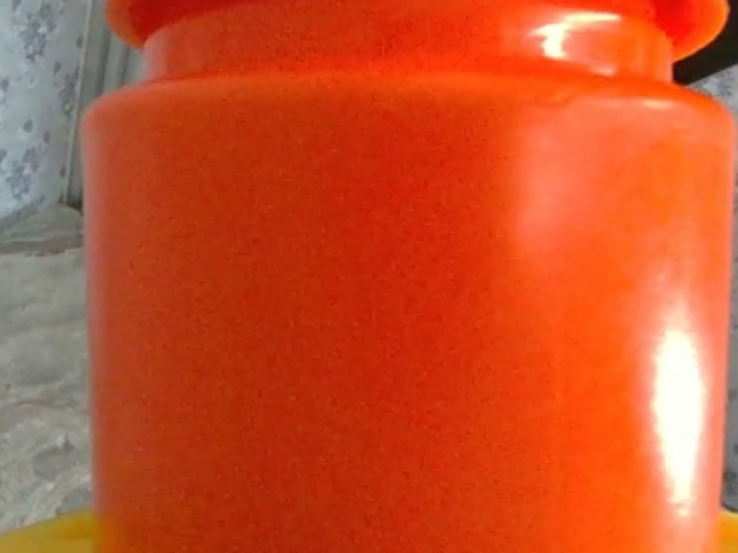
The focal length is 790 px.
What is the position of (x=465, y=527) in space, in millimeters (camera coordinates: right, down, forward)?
(6, 15, 49)

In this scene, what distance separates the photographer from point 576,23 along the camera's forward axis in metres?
0.050

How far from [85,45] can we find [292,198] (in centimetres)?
71.4

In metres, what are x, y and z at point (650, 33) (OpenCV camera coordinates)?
(0.020, -0.017, 0.055)

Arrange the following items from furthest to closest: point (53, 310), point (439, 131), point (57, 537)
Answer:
point (53, 310), point (57, 537), point (439, 131)

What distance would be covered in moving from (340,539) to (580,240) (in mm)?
23

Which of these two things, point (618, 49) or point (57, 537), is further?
point (57, 537)

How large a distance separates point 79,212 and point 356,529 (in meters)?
0.729

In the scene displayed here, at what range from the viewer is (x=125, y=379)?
5.4 centimetres

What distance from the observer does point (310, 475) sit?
0.161ft

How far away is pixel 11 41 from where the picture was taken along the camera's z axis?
60.1 cm

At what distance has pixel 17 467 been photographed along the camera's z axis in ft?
1.569

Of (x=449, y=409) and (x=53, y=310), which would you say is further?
(x=53, y=310)

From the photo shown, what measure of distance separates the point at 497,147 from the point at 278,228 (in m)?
0.014

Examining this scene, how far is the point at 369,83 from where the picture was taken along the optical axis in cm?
4.6

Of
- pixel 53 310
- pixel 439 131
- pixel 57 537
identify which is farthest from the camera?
pixel 53 310

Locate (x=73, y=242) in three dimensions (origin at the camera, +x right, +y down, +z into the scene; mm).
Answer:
(-256, -30, 686)

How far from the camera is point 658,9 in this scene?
56mm

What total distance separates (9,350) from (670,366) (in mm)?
573

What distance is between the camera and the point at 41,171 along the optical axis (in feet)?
2.334

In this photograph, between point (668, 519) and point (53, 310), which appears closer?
point (668, 519)

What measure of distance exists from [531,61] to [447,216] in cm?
1.2

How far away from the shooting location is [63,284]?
2.080 ft
